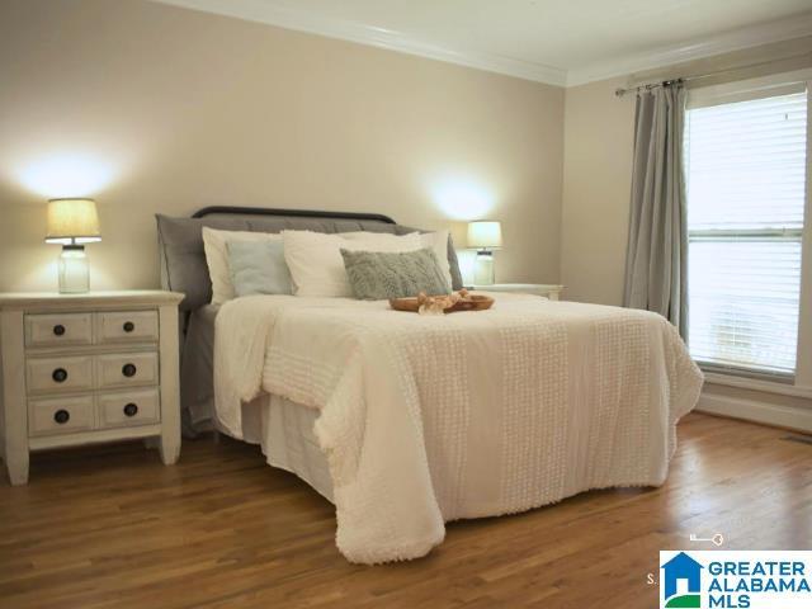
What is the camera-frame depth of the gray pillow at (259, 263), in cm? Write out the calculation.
Opposite edges: (228, 267), (288, 267)
Actual size across the view ≈ 30.1 cm
Size in pixels = 288 − 228 = 60 px
Focal length ≈ 710 px
Distance from the camera = focal length × actual size / size in pixels = 710 × 30.1 / 60 = 356.2 cm
